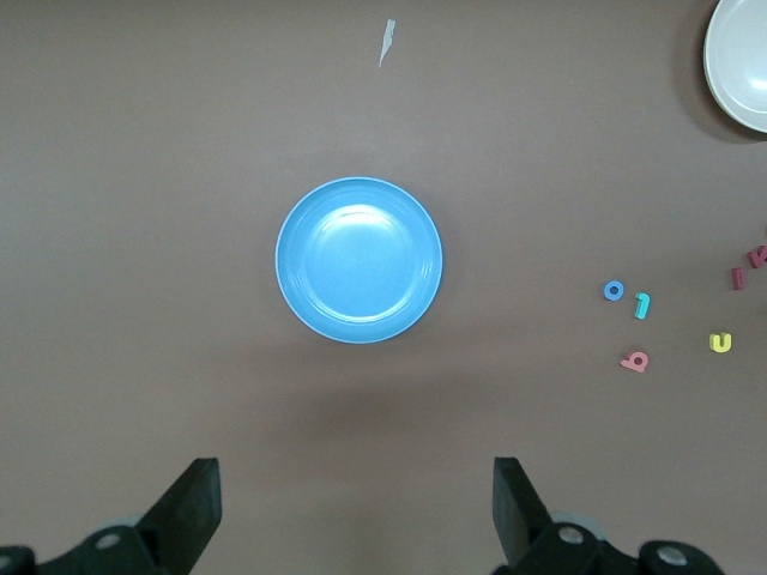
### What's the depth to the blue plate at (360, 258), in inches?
22.4 in

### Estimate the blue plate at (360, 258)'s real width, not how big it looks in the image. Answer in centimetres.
19.8 cm

